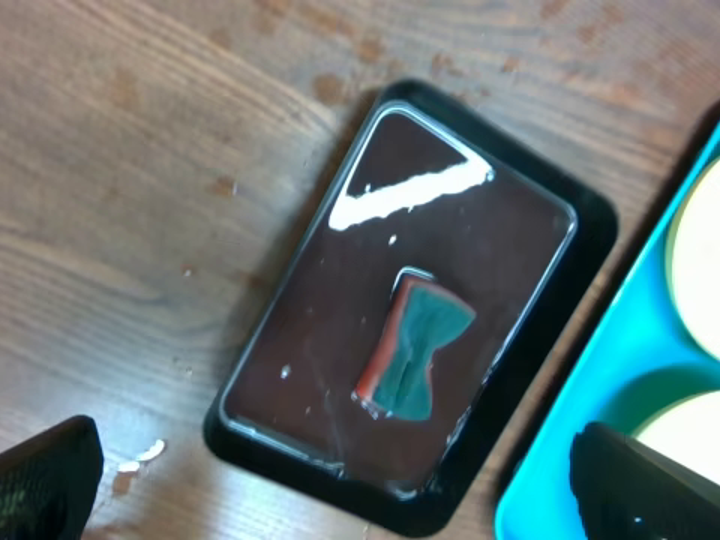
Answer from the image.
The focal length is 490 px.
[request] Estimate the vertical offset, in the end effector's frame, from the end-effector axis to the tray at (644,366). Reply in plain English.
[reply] The TCP, moving up or down in the tool frame to center on the tray at (644,366), needs to go 0.166 meters down.
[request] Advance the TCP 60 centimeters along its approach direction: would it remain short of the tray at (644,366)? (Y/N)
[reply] N
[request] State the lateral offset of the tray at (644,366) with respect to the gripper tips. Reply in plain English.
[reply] Taken left-right from the claw, the tray at (644,366) is located 0.245 meters right.
